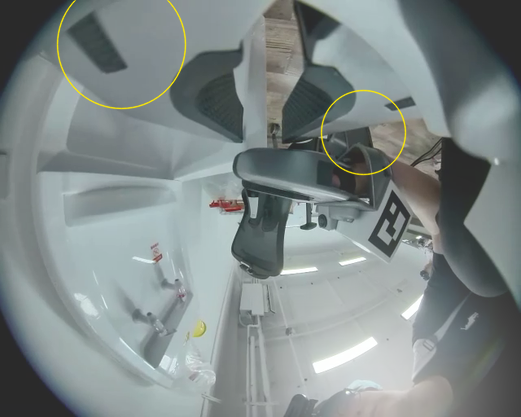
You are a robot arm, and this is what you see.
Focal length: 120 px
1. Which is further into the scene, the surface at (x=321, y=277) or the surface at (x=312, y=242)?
surface at (x=312, y=242)
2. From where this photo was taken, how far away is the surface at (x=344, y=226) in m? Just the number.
0.12
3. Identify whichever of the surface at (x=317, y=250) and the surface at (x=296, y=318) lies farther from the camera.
surface at (x=317, y=250)
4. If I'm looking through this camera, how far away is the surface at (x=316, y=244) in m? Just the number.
4.73
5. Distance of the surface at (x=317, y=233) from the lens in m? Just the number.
4.67
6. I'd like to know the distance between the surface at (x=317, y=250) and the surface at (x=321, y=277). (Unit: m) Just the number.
1.26
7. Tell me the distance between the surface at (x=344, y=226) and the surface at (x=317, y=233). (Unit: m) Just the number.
5.19
